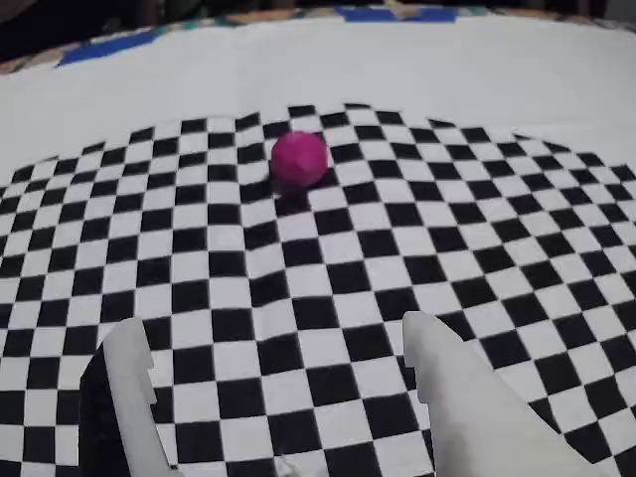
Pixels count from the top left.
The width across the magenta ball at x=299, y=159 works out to 31 mm.
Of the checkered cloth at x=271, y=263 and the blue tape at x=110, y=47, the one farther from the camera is the blue tape.
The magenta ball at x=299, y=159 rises 34 mm from the table.
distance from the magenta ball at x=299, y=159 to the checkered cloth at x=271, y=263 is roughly 62 mm
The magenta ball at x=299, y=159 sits 298 mm from the camera.
